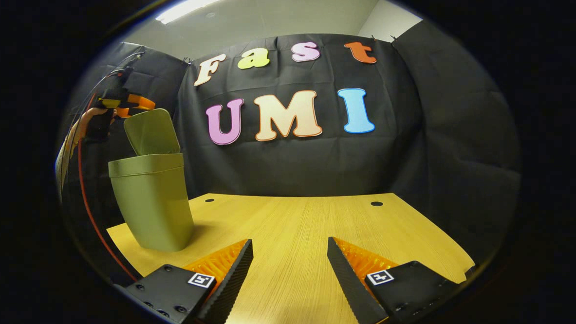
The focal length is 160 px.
Q: depth of pixel (287, 72)
[metres] Number only.
A: 0.858
Q: what depth is pixel (195, 160) at
[metres] Number only.
A: 0.999
Q: Determine whether pixel (199, 254) or pixel (210, 224) is closer to the camera.
A: pixel (199, 254)
Q: What is the distance between the camera and pixel (254, 198) (metres)? Number only.
A: 0.834
Q: Give me the range from the camera to pixel (274, 282). [metres] Number only.
A: 0.209
Q: Depth to pixel (200, 89), please. [metres] Number only.
A: 0.994
Q: What's the straight distance from pixel (287, 72) over to pixel (254, 198) (metres)? Number only.
A: 0.883
